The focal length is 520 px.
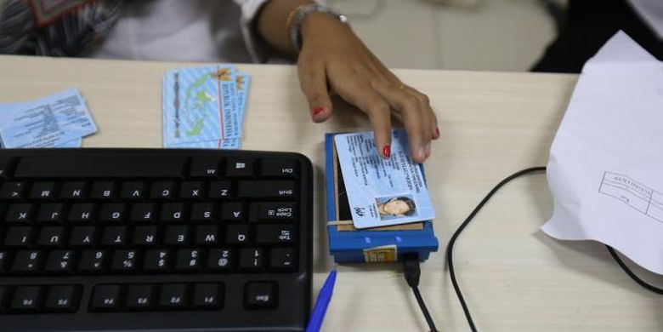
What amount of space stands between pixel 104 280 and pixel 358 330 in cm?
19

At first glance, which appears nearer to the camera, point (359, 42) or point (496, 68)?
point (359, 42)

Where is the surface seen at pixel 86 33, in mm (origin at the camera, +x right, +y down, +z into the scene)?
(-326, -176, 695)

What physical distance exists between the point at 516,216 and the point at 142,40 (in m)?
0.55

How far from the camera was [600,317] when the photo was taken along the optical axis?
1.30ft

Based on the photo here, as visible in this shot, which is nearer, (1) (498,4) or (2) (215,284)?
(2) (215,284)

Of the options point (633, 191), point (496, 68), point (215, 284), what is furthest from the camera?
point (496, 68)

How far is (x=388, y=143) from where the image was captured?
457mm

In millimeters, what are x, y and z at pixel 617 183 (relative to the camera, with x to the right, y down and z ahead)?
(245, 15, 447)

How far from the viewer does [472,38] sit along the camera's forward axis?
1056 mm

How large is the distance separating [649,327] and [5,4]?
773mm

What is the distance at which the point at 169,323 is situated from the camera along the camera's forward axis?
36 centimetres

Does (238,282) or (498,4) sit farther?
(498,4)

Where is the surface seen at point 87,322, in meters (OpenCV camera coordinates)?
(-0.17, 0.11, 0.36)

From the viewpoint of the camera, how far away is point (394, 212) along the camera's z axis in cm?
42

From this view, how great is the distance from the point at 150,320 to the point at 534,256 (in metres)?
0.30

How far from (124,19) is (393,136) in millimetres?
471

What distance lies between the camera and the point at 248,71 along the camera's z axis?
0.55 metres

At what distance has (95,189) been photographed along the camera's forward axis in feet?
1.35

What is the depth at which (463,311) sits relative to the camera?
40 cm

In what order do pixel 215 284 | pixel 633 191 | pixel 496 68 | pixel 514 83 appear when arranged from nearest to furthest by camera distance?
pixel 215 284, pixel 633 191, pixel 514 83, pixel 496 68

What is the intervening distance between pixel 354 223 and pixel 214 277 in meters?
0.11

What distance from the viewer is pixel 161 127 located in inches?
20.0
